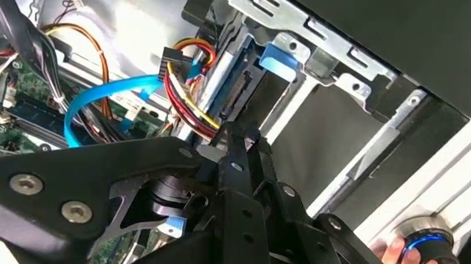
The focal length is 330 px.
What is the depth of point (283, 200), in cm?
11.9
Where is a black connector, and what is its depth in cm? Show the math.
Pixel: (182, 63)
Edge pixels: (160, 63), (190, 70)
Span in pixels = √((190 − 160)² + (70 − 63)²) = 31 px
True span ≈ 1.5 cm
Depth = focal length × true span / span in pixels = 330 × 1.5 / 31 = 16.0 cm
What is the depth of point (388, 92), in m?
0.143
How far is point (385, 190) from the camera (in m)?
0.163
